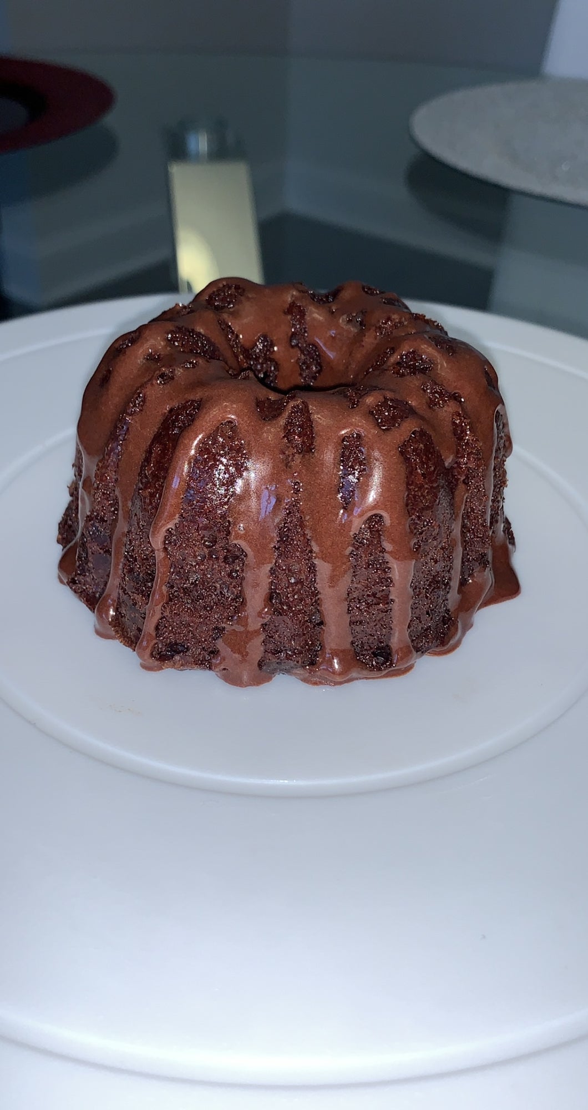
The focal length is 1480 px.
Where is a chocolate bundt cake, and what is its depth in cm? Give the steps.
Location: (287, 485)
Edge pixels: (67, 505), (503, 472)
Span in pixels = √((503 − 67)² + (505 − 472)²) = 437 px
Actual span ≈ 11.6 cm
Distance from the camera = focal length × actual span / span in pixels = 1480 × 11.6 / 437 = 39.3 cm
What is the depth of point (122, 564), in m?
0.400
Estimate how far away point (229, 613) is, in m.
0.392
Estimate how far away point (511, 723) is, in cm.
38.2
